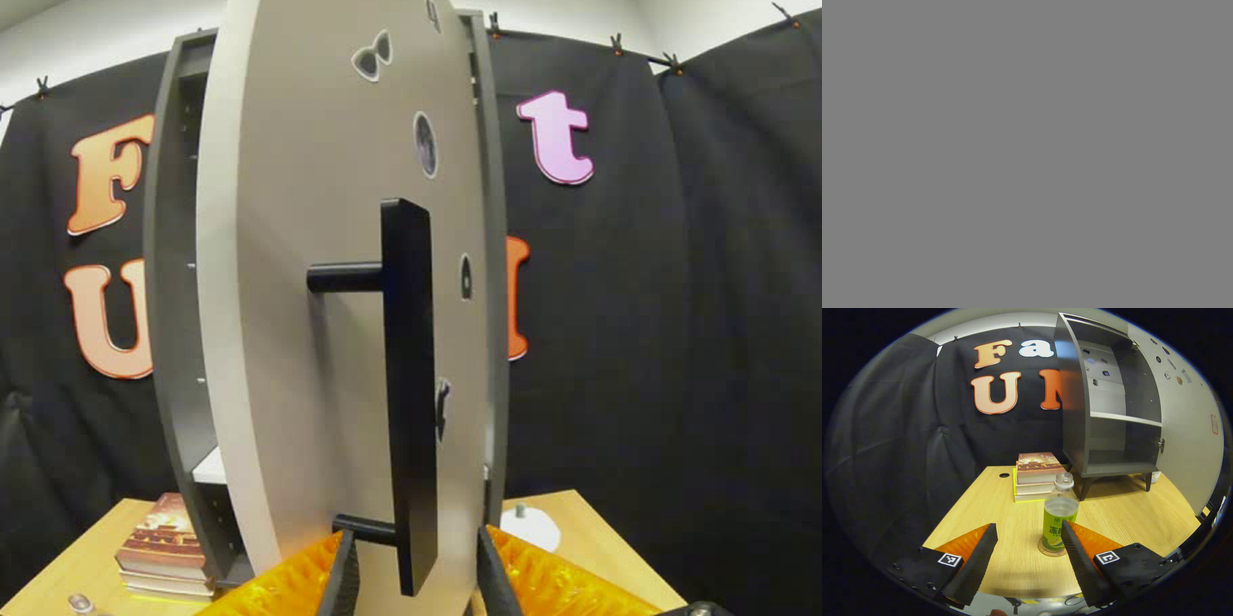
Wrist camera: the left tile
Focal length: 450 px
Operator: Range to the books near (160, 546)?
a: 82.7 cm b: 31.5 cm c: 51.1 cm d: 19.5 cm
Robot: c: 51.1 cm
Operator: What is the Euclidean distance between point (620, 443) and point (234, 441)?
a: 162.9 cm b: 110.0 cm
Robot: b: 110.0 cm
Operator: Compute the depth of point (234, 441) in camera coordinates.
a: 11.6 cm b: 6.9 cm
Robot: a: 11.6 cm
